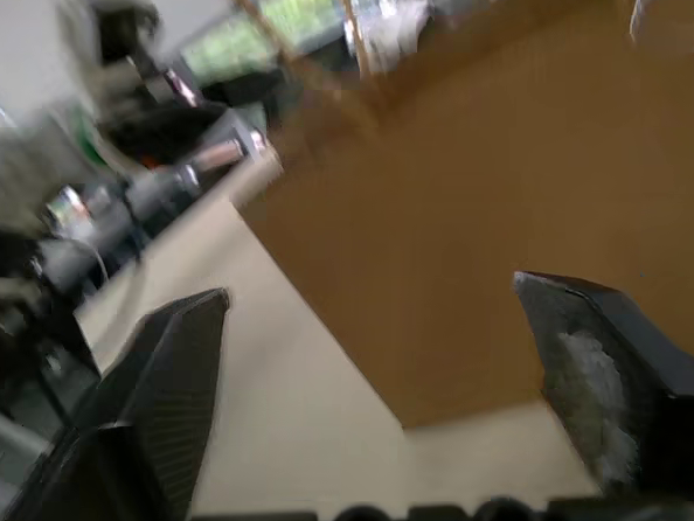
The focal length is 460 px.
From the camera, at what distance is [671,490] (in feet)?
0.21

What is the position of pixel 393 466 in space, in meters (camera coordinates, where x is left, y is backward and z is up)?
(-0.022, -0.217, -0.097)

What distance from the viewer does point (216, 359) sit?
97 millimetres

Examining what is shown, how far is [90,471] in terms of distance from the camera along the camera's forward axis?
58mm

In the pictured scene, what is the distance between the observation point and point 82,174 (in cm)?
38.5

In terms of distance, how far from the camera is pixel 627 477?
0.07 m

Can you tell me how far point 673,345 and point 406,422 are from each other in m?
0.17

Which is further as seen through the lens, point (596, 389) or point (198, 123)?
point (198, 123)

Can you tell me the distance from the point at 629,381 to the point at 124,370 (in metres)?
0.07

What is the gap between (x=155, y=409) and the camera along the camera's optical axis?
0.219 feet

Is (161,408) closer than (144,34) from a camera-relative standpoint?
Yes

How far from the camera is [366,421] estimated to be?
0.24 metres

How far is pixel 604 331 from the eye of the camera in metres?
0.07

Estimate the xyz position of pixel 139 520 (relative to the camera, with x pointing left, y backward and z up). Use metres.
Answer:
(0.030, -0.066, -0.038)

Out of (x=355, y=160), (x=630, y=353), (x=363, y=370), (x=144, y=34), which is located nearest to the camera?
(x=630, y=353)

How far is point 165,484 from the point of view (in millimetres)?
68

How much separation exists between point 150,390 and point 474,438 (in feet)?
0.58

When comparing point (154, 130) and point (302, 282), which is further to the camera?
point (154, 130)

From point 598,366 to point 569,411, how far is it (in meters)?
0.01

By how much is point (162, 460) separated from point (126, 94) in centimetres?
30.0

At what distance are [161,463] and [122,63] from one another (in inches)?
12.15

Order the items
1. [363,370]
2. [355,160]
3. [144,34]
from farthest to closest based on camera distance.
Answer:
[144,34] → [363,370] → [355,160]

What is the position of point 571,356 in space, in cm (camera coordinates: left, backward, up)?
(-4.0, -8.2, -1.7)
